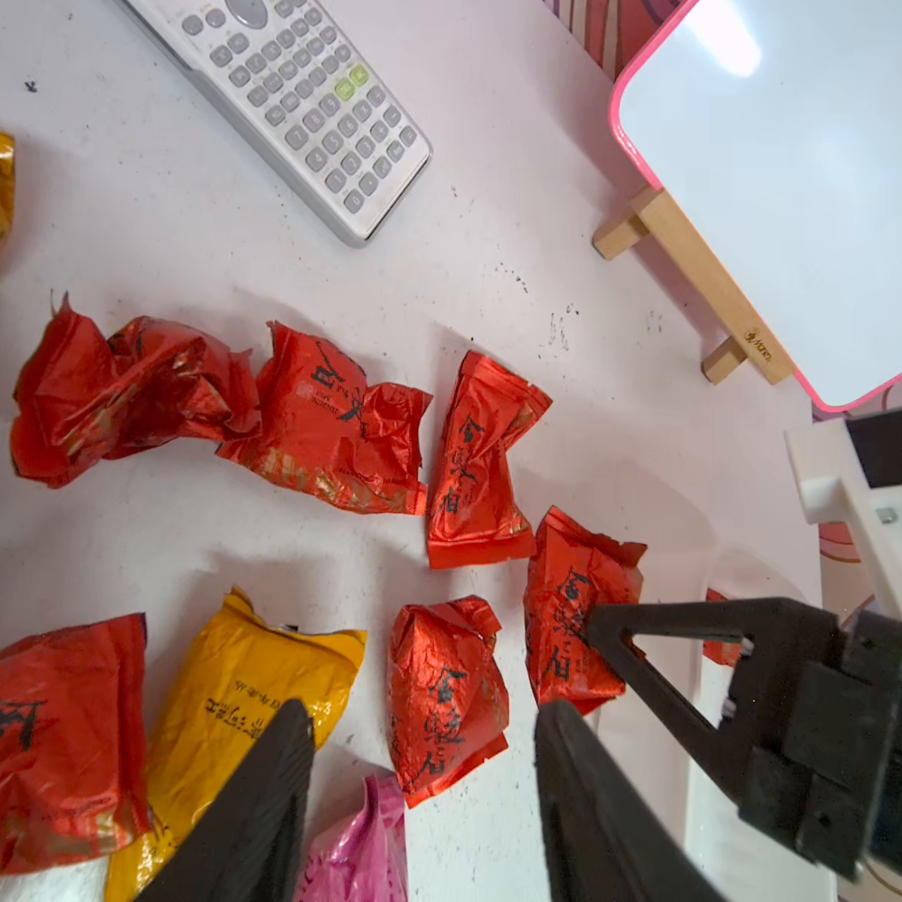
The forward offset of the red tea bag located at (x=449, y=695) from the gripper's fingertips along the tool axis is 7 cm.
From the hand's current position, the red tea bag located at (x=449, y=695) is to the right.
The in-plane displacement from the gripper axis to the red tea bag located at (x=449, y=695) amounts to 1 cm to the right and 9 cm down.
